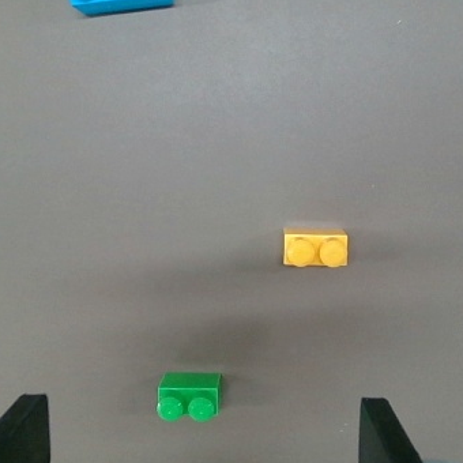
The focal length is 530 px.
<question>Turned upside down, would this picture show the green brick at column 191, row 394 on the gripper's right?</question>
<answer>yes</answer>
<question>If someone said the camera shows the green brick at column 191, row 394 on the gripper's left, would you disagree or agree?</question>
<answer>agree</answer>
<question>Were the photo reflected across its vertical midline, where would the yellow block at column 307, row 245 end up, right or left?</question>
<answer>left</answer>
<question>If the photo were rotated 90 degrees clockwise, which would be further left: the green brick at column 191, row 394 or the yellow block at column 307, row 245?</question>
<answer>the green brick</answer>
